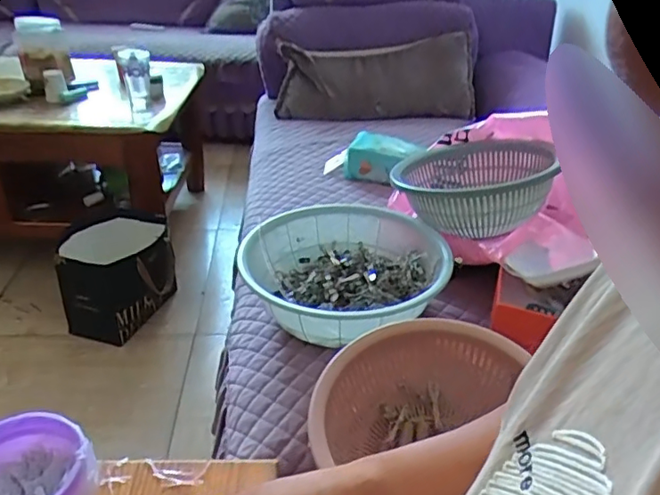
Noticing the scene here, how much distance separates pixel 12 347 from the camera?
4.738ft

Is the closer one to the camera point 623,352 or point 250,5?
point 623,352

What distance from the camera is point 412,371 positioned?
0.766m

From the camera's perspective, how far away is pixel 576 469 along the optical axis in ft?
0.763

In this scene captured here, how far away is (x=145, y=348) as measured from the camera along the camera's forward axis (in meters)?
1.500

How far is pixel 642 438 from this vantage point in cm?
21.0

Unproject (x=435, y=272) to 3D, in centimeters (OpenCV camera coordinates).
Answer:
(16.1, 3.8, 86.4)

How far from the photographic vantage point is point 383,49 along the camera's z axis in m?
1.619

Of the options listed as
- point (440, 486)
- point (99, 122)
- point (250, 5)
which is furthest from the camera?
point (250, 5)

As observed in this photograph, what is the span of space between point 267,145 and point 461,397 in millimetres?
954

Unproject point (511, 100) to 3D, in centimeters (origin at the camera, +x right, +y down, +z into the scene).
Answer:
(54.8, -44.5, 172.1)

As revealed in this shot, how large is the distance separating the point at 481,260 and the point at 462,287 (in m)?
0.053

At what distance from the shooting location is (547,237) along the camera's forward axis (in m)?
1.000

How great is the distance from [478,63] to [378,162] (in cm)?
61.1

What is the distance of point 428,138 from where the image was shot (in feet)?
5.035

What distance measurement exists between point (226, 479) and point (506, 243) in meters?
0.558

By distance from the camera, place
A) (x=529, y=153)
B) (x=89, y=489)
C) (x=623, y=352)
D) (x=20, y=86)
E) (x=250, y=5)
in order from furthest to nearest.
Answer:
1. (x=250, y=5)
2. (x=20, y=86)
3. (x=529, y=153)
4. (x=89, y=489)
5. (x=623, y=352)

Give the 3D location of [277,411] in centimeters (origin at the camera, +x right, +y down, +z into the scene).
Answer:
(-7.1, 22.3, 77.2)

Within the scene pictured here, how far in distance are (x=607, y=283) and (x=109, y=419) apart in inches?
47.44

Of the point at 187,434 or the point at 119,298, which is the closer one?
the point at 187,434

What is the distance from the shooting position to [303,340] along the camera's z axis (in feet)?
2.798

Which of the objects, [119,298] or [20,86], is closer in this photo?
[119,298]

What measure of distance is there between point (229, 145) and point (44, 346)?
1.255 m
